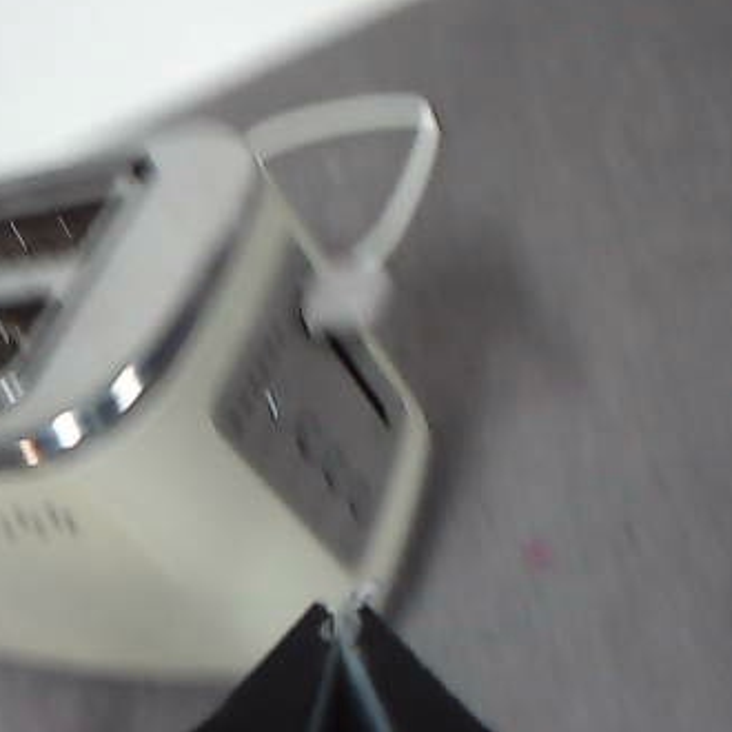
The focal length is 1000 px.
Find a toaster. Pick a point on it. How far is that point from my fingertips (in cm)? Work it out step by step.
Where the fingertips would meet: at (355, 622), depth ≈ 13.4 cm
Toaster: at (56, 404), depth ≈ 28.5 cm
Ahead = object depth - fingertip depth = 28.5 - 13.4 = 15.1 cm
Right of the fingertips ≈ -8.5 cm
Down from the fingertips ≈ -3.3 cm
Distance = √(ahead² + right² + down²) = √(15.1² + (-8.5)² + (-3.3)²) = 17.6 cm
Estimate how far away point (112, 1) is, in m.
0.754
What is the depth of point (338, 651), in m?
0.113
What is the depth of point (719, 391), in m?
0.409
